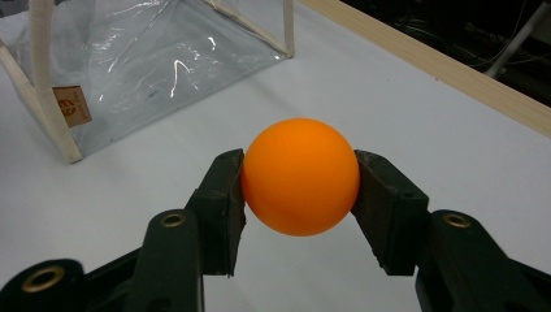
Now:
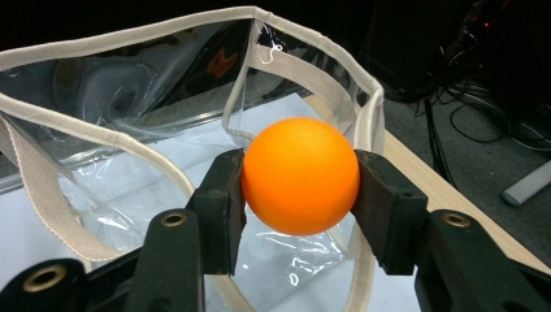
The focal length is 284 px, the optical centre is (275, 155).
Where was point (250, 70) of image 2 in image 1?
out of view
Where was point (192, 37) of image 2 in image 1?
out of view
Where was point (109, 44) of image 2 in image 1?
out of view
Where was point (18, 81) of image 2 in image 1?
out of view
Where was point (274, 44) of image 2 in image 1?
out of view
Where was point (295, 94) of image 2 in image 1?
out of view
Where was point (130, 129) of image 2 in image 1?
out of view
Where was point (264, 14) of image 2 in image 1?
out of view
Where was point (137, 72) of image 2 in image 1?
out of view
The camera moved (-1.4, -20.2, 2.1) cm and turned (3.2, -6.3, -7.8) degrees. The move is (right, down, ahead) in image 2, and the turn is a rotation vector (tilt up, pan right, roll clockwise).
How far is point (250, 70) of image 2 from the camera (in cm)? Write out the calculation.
Same point in image 1: out of view, so can't triangulate
Depth by eye ≈ 31.9 cm
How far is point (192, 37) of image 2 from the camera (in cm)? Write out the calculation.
Same point in image 1: out of view, so can't triangulate
Depth by eye ≈ 25.5 cm
